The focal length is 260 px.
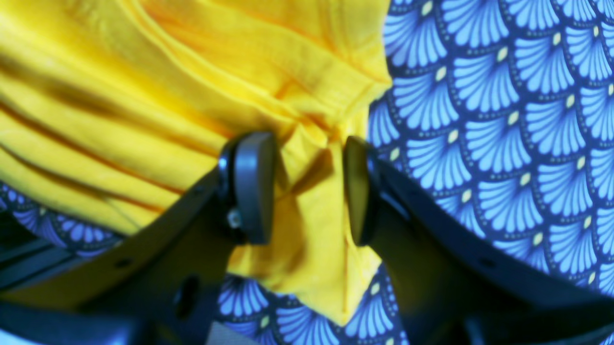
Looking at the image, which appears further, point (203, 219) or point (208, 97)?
point (208, 97)

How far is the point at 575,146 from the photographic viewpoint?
0.394ft

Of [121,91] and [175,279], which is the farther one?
[121,91]

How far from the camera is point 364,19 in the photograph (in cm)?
9.4

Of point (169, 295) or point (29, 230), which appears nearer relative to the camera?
point (169, 295)

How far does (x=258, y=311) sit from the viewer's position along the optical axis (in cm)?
12.5

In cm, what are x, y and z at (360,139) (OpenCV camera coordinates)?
(2.0, -1.2, 9.6)

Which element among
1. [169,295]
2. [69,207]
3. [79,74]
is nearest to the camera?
[169,295]

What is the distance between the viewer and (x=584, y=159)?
0.397ft

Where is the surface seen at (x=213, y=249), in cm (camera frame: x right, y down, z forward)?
(-2.9, 2.4, 8.2)

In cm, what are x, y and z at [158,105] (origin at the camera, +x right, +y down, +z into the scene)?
(-5.6, -2.5, 9.8)

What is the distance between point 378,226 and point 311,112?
0.156ft

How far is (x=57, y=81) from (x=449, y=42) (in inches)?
6.01

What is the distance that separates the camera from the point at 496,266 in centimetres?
5.3

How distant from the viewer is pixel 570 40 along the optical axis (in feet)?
0.378

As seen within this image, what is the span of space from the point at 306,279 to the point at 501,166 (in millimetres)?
101

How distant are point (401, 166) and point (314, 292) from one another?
67 mm

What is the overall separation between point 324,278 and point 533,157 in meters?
0.109

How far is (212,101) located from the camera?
0.317 feet

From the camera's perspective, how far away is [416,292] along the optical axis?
73 mm

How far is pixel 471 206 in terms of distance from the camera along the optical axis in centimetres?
12.0

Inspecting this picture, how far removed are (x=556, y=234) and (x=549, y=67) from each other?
7.7 cm

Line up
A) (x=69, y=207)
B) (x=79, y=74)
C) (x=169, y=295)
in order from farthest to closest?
(x=69, y=207)
(x=79, y=74)
(x=169, y=295)
